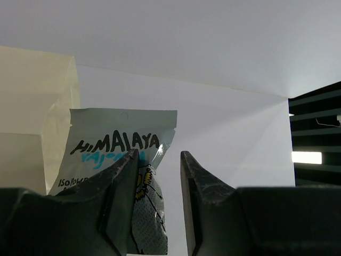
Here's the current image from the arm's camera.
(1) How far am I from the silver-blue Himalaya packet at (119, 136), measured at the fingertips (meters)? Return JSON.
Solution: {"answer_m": 0.034}
